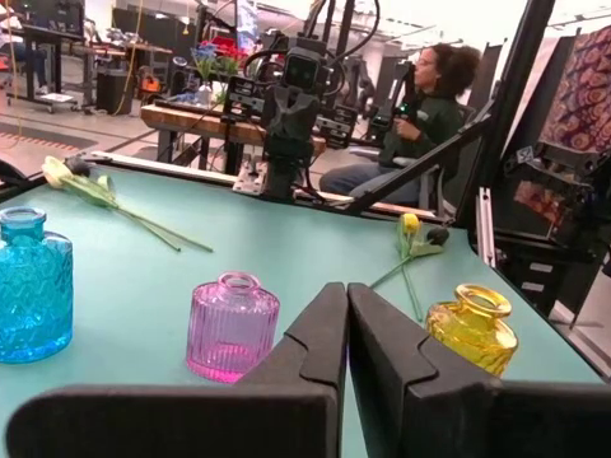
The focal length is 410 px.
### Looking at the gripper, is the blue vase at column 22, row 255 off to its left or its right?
left

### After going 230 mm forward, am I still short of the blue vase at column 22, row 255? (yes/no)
no

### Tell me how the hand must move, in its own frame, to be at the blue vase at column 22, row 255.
left 219 mm, down 61 mm, forward 174 mm

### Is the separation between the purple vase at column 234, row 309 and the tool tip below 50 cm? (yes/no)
yes

